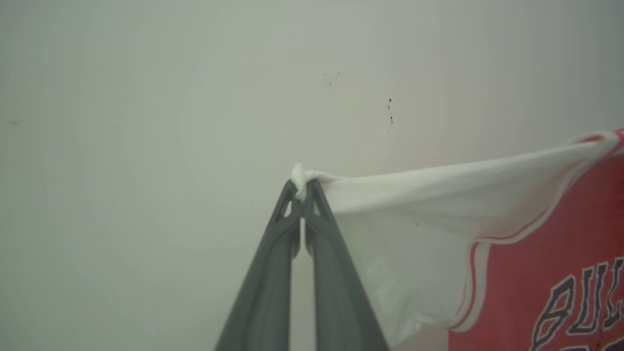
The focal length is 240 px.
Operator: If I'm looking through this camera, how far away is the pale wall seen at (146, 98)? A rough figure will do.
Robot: Roughly 32 centimetres from the viewpoint.
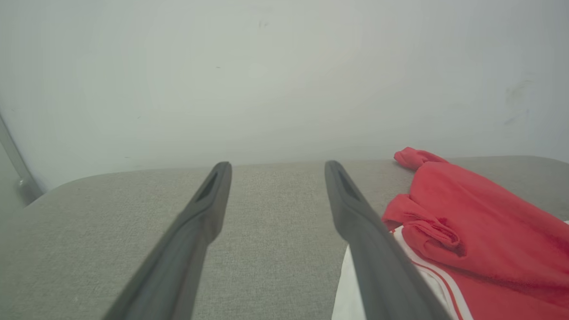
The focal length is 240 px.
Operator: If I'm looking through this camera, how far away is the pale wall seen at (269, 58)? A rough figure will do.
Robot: Roughly 54 centimetres from the viewpoint.
